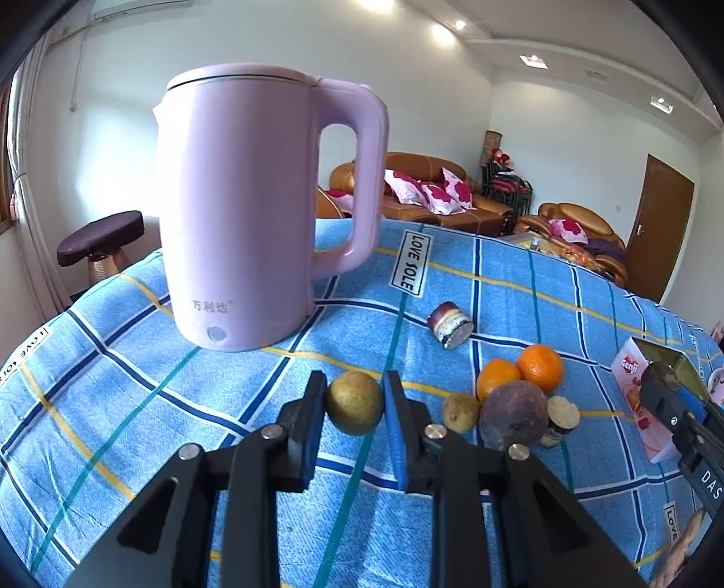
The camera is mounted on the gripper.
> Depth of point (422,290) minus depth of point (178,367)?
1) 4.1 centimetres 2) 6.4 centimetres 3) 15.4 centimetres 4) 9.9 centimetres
4
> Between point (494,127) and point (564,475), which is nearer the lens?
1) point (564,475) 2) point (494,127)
1
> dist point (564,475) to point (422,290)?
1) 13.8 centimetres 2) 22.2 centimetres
2
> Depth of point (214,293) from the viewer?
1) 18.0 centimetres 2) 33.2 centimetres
1
